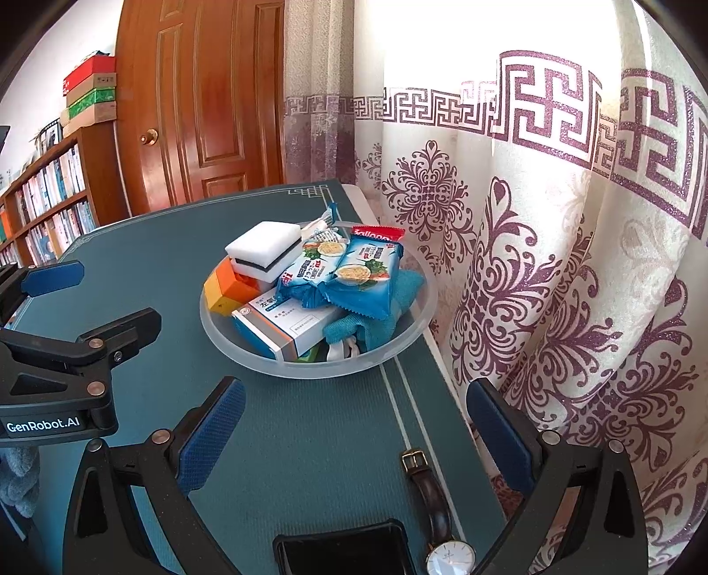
* **the translucent bowl @ [221, 327] behind the spot at [493, 203] (depth):** 0.081 meters
* **the spot at [353, 188] behind the wristwatch @ [436, 508] (depth):** 0.432 meters
* **the spot at [154, 405] behind the spot at [515, 304] (depth):** 0.043 meters
* **the spot at [334, 167] behind the spot at [500, 122] (depth):** 0.476 meters
